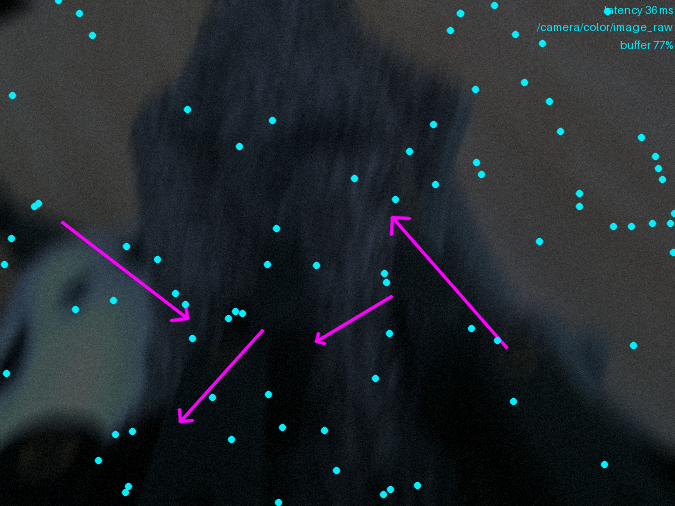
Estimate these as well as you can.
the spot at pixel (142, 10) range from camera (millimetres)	316
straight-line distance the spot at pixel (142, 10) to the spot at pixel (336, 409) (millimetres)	329
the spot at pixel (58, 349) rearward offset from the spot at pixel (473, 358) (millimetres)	41
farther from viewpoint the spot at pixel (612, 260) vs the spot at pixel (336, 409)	spot at pixel (612, 260)
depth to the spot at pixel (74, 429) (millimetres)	58
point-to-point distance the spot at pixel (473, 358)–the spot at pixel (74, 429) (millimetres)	54
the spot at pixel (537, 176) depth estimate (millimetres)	231
